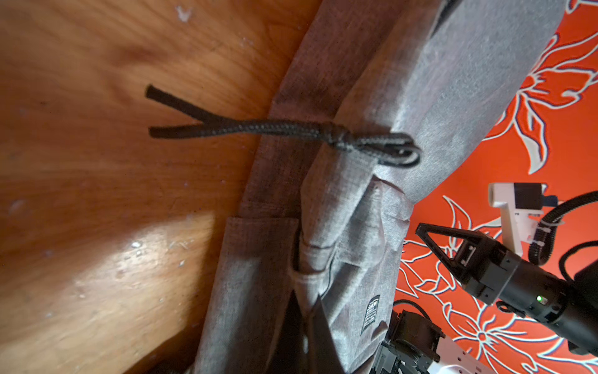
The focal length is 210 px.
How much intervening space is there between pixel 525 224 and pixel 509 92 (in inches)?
9.00

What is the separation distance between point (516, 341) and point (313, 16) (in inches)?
35.78

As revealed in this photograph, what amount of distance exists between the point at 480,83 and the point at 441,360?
52.5 cm

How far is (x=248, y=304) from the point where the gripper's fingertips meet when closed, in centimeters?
4.0

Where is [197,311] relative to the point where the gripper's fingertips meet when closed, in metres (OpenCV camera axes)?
(-0.059, 0.018, 0.025)

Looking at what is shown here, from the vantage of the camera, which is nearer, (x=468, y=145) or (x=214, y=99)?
(x=214, y=99)

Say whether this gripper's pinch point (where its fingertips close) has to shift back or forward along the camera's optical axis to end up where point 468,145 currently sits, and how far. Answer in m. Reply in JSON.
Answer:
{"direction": "forward", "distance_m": 0.123}

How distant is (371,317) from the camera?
208mm

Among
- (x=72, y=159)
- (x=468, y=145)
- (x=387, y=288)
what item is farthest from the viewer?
(x=387, y=288)

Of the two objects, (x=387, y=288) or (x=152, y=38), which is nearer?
(x=152, y=38)

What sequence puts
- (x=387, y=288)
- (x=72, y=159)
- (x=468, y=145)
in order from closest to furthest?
(x=72, y=159) < (x=468, y=145) < (x=387, y=288)

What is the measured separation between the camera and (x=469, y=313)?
2.126 feet

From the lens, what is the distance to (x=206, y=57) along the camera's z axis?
3.33 inches

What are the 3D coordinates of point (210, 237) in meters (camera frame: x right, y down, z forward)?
(-0.049, 0.028, 0.111)

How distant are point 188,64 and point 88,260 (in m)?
0.07

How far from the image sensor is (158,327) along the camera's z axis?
0.336 ft

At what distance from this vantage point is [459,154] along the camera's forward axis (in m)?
0.22

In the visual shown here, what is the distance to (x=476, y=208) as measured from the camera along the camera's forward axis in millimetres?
625

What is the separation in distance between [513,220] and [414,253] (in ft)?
1.59

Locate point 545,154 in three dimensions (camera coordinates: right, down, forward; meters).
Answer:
(0.620, -0.063, 0.533)

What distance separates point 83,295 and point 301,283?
3.13 inches

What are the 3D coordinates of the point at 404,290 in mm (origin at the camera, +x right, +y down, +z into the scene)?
(375, 374, 767)

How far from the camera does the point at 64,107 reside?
6.0cm

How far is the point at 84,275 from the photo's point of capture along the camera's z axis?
0.07 meters

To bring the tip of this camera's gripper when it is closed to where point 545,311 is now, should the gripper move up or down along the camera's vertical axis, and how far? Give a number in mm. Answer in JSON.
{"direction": "down", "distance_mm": 108}

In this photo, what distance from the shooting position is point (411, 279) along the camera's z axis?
0.75 m

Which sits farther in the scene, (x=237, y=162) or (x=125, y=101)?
(x=237, y=162)
